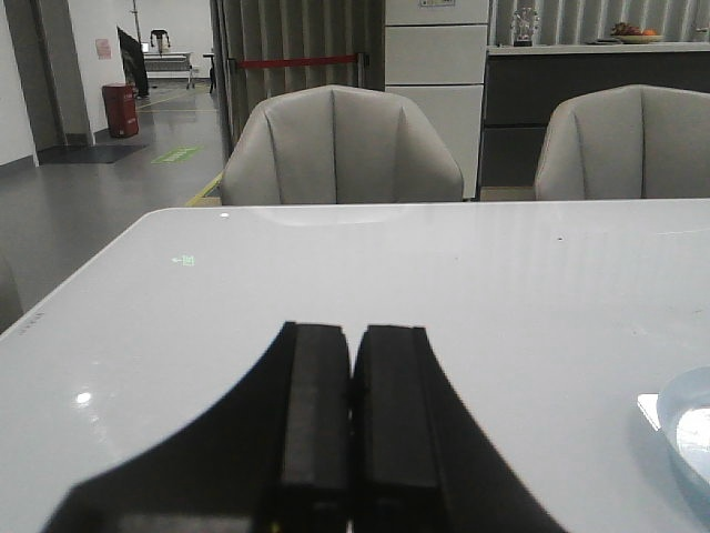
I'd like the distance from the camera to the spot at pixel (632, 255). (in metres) The camera is 0.687 metres from the spot at pixel (632, 255).
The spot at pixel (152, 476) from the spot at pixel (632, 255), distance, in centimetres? The distance is about 72.4 centimetres.
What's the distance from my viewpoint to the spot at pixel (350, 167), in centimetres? I'd say 118.2 centimetres.
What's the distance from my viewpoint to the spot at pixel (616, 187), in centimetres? Somewhere near 106.9 centimetres.
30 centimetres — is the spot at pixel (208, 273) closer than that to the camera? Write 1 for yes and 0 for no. 0
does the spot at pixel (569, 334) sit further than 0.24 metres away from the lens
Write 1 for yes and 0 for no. 1
